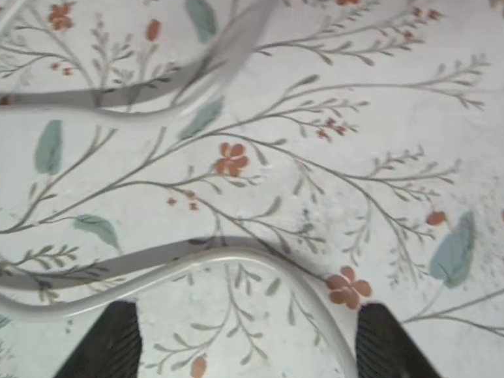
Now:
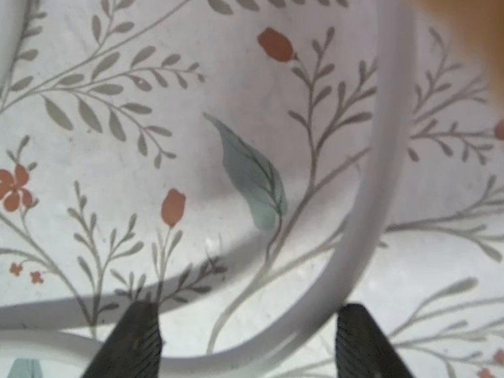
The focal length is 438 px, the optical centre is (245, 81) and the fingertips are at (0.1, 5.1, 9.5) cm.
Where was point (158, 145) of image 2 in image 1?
out of view
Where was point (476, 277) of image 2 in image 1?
[318, 74]
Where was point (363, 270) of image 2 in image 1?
[256, 67]
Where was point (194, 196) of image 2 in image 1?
[166, 23]
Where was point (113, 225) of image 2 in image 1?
[117, 40]
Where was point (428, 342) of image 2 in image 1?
[290, 113]
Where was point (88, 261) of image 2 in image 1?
[99, 61]
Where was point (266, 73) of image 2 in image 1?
out of view
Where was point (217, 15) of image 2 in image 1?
out of view
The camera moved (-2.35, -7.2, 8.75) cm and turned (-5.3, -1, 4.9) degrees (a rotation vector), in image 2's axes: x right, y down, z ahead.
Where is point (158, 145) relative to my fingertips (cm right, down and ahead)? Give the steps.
In image 1: out of view, so can't triangulate
Depth by eye ≈ 12.1 cm
Right of the camera = (x - centre x) × depth / focal length = (158 - 245) × 12.1 / 438 = -2.4 cm
Down from the camera = (y - centre y) × depth / focal length = (145 - 81) × 12.1 / 438 = 1.8 cm
Offset = (right, down, depth) - fingertips = (-2.4, 1.8, 12.1) - (0.1, 5.1, 9.5) = (-2.5, -3.3, 2.6) cm
Would closing now pinch that exact spot? no
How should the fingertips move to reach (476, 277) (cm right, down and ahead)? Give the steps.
In image 1: (318, 74)
Lens distortion: small
Corrected for the turn = (318, 74) rotated by (5.3, 1, -4.9) degrees = (324, 27)
Disparity in y = 27 - 277 = -250 px
Pixels from centre = 27 - 81 = -54 px
Depth = (focal length × move down - pixels from centre × move ahead) / disparity = (438 × (-7.2) - (-54) × 8.75) / (-250) = (-3153.6 - (-472.5)) / (-250) = -2681.1 / (-250) = 10.7 cm
Right of the camera ≈ 5.7 cm
Down from the camera ≈ 4.5 cm
Offset = (right, down, depth) - fingertips = (5.7, 4.5, 10.7) - (0.1, 5.1, 9.5) = (5.6, -0.6, 1.2) cm
Would closing now pinch that exact spot? no
